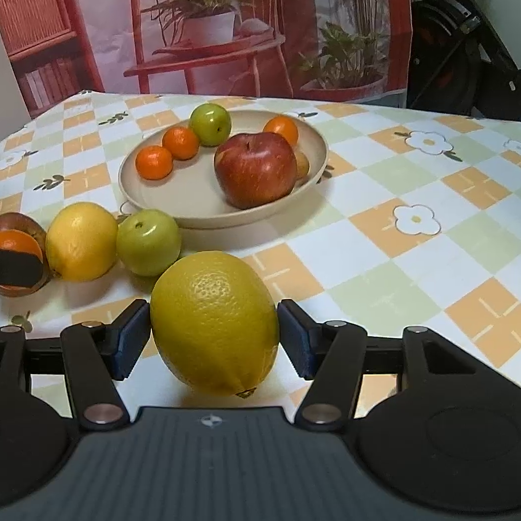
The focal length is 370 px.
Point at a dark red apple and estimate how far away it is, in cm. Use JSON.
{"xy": [254, 166], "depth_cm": 26.2}
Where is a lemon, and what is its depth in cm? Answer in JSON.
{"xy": [212, 312], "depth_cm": 12.0}
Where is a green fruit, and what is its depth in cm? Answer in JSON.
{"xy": [209, 121], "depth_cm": 38.1}
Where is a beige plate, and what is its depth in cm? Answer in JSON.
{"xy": [190, 195], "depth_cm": 33.8}
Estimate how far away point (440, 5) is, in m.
0.940
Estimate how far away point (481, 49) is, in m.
0.898
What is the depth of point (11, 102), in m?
1.117
